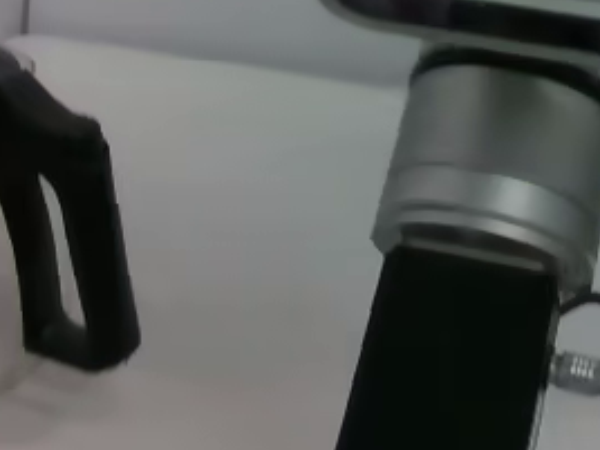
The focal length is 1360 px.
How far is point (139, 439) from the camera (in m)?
0.478
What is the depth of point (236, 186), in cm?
69.6
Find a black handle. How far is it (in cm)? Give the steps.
Position in the image: (30, 137)
Opposite edges: (22, 72), (97, 370)
Apparent size = √((97 − 22)² + (370 − 72)²) = 307 px
Physical size ≈ 10.7 cm
Distance = focal length × physical size / apparent size = 1360 × 10.7 / 307 = 47.4 cm
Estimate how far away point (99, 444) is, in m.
0.473
